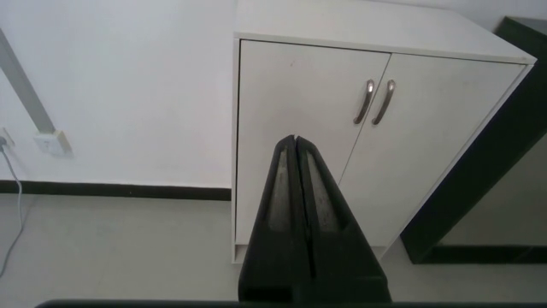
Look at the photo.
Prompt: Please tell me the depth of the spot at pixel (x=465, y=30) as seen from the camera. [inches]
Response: It's about 21.4 inches away.

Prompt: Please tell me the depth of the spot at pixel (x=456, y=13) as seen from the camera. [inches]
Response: It's about 25.0 inches away.

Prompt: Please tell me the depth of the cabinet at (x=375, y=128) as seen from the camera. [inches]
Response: It's about 21.3 inches away.

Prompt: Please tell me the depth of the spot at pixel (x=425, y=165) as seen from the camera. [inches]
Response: It's about 24.7 inches away.

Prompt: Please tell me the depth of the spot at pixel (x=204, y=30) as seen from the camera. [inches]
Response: It's about 26.1 inches away.

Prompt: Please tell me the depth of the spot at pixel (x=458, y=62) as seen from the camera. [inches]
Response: It's about 18.1 inches away.

